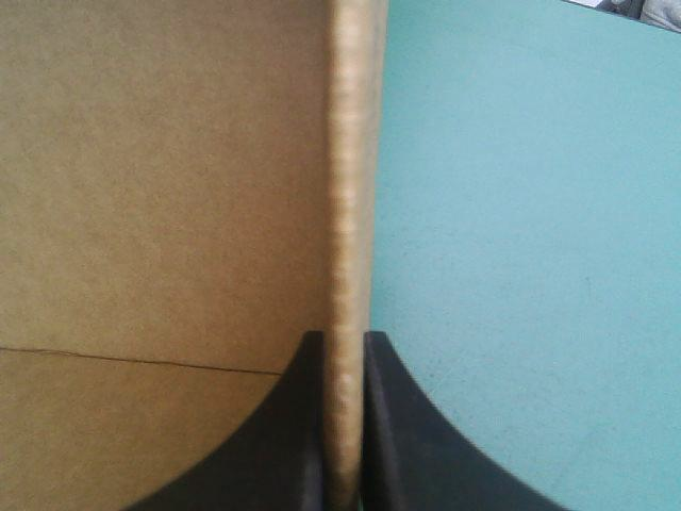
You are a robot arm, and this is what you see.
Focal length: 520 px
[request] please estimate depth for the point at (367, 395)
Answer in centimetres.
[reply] 9.2cm
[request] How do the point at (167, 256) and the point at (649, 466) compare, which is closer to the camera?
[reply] The point at (167, 256)
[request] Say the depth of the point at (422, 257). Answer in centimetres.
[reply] 35.0cm
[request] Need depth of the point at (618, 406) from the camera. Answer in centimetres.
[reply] 31.3cm
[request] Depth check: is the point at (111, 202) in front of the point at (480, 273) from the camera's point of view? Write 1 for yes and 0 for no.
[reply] 1
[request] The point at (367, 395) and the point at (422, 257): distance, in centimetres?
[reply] 26.3cm
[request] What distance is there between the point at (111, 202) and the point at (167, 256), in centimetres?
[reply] 2.6cm
